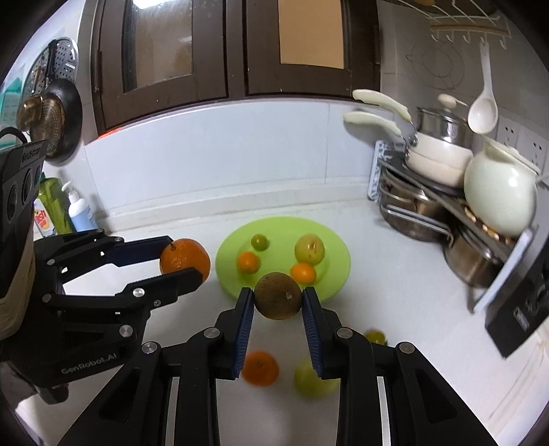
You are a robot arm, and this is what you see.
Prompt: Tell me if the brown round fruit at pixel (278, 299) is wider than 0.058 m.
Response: No

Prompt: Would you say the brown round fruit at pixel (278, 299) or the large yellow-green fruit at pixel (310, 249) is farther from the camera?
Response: The large yellow-green fruit

